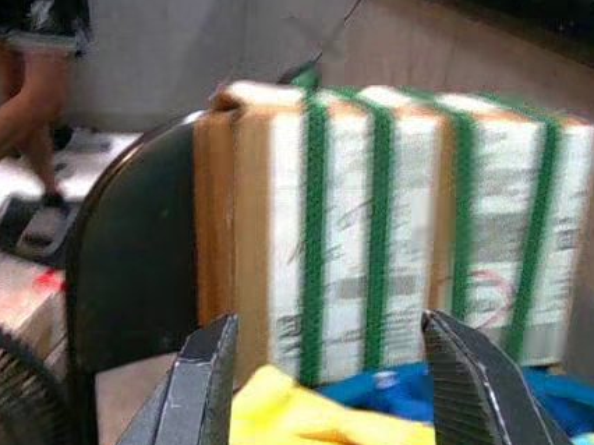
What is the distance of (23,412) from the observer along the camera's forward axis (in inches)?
18.81

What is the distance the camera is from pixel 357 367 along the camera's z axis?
34.3cm

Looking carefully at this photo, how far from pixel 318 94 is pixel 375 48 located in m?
0.730

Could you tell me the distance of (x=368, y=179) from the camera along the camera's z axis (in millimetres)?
328

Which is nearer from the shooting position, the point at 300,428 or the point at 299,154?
the point at 300,428

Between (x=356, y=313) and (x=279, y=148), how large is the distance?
107 millimetres

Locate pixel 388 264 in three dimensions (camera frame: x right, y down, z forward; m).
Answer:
(0.054, 0.025, 0.340)

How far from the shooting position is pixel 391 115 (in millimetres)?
330

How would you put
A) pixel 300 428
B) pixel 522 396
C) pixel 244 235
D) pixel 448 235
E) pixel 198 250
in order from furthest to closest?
pixel 198 250 > pixel 448 235 > pixel 244 235 > pixel 300 428 > pixel 522 396

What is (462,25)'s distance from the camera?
31.07 inches

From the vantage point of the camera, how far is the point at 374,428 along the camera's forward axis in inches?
7.46

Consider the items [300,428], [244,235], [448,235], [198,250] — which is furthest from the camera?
[198,250]

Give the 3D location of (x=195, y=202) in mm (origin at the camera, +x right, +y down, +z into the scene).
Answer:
(-71, -13, 401)

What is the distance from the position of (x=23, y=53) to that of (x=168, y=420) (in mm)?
1296

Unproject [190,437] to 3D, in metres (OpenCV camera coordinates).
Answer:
(-0.014, 0.028, 0.072)

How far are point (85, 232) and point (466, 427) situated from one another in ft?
1.151

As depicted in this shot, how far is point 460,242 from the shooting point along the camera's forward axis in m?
0.353

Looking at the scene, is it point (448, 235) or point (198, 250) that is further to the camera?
point (198, 250)

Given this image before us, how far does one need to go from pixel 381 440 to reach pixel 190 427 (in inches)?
4.96

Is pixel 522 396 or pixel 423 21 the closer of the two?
pixel 522 396

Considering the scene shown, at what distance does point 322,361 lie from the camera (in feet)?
1.100

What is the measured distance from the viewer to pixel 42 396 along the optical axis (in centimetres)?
48.1

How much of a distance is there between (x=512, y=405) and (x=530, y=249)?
315 mm
